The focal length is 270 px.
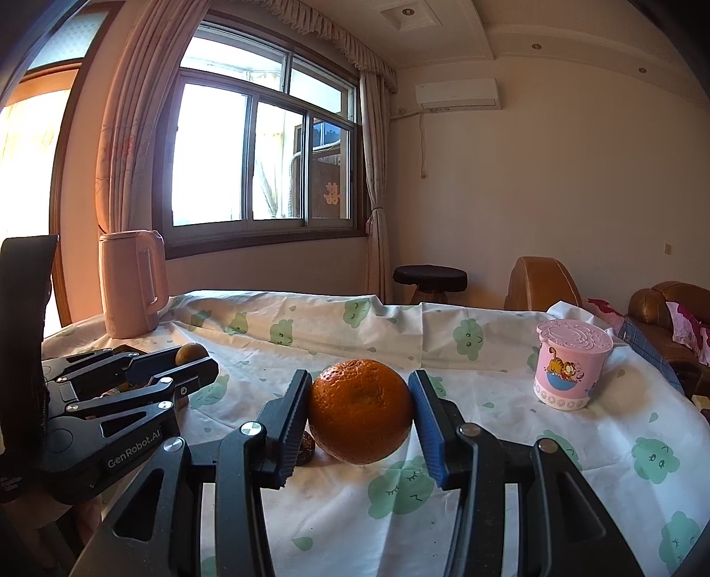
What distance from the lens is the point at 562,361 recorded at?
227mm

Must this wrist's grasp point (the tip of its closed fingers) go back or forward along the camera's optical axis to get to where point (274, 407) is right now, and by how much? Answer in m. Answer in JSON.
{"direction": "back", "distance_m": 0.041}

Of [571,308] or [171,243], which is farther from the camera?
[171,243]

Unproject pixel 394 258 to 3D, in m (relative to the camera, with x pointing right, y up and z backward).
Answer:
(0.354, 0.461, -2.618)

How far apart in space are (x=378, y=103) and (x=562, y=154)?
1.716 metres

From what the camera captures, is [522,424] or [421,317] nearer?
[522,424]

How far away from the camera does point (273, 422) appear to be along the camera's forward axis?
79 mm

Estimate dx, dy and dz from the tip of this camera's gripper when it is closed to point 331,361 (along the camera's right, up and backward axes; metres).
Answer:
(-0.037, -0.041, -0.241)

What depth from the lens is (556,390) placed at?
238 mm

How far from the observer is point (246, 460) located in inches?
2.36

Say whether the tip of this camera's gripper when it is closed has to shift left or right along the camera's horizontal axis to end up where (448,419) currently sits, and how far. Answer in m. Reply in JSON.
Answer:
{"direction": "right", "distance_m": 0.028}

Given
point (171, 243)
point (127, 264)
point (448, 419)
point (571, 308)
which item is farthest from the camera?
point (171, 243)

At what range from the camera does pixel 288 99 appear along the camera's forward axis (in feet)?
4.749

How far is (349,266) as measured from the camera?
2.283 m

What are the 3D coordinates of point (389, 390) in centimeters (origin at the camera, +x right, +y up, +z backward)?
(1.2, -3.3, -10.2)

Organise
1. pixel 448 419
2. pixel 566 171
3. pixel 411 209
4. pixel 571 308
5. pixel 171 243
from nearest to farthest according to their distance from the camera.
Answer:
pixel 448 419
pixel 571 308
pixel 171 243
pixel 566 171
pixel 411 209

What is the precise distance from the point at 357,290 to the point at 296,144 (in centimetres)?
133.9

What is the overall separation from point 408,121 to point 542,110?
1333mm

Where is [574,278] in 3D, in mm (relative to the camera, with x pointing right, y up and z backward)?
(1847, 237, -1773)

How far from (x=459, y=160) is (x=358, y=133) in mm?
948

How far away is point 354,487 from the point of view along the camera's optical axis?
0.567 ft

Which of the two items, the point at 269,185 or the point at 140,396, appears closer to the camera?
the point at 140,396

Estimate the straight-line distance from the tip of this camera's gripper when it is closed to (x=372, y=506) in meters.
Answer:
0.108

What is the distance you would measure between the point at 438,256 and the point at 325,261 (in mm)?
1071

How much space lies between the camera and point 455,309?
408 millimetres

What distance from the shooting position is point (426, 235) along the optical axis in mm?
2438

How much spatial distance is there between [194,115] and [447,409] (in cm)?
170.9
